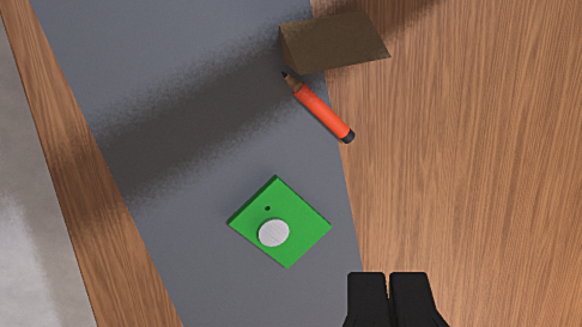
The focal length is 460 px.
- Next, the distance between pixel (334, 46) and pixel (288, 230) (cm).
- Approx. 22 centimeters.
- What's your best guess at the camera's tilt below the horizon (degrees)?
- Approx. 62 deg.
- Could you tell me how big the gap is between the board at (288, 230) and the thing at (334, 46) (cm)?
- Approx. 13 centimeters.
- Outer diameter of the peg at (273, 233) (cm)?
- Approx. 4 centimeters.
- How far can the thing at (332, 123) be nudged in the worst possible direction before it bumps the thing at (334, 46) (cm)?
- Approx. 1 centimeter.
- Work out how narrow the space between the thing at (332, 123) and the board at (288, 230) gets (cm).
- Approx. 8 centimeters.
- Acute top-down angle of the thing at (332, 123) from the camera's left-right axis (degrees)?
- Approx. 45 deg.
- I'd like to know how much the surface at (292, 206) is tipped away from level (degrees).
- Approx. 0 deg.
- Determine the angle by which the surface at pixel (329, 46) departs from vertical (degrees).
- Approx. 33 deg.
